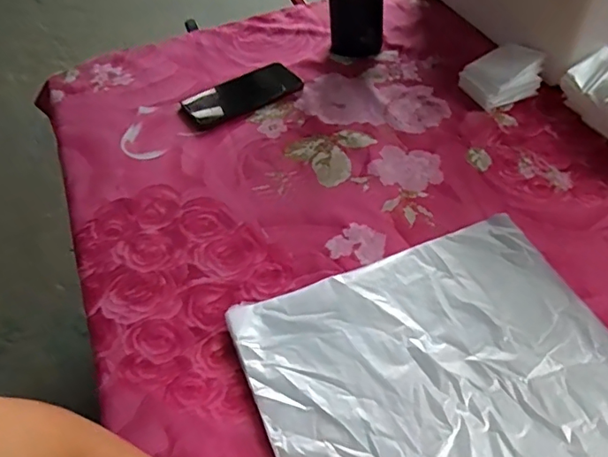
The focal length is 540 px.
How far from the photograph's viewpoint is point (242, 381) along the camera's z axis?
0.471 metres

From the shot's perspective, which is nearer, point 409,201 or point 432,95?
point 409,201

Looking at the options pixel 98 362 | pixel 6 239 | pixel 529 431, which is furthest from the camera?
pixel 6 239

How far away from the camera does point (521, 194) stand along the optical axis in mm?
597

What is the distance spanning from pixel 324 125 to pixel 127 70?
322 mm

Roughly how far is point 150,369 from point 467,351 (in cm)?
28.7

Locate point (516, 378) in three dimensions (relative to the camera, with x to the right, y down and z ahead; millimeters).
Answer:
(180, 127, 449)

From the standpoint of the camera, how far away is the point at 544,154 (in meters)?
0.638

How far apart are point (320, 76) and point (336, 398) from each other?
1.541ft

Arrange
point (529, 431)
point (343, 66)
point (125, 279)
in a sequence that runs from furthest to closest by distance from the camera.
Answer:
point (343, 66)
point (125, 279)
point (529, 431)

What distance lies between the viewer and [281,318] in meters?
0.505

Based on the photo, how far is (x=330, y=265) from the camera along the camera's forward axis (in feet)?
1.803

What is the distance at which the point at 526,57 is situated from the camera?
689mm

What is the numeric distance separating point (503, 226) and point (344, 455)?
0.926 feet

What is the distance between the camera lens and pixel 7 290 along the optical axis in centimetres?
148.7

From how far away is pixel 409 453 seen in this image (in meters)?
0.415

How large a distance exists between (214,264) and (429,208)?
0.795ft

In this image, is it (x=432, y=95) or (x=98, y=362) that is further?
(x=432, y=95)

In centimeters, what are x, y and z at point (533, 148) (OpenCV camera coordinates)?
(27.6, -9.6, 64.4)

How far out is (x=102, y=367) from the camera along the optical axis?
1.651 ft

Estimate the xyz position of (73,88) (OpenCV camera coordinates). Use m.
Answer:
(-0.323, -0.196, 0.773)

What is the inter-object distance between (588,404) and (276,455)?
10.03 inches
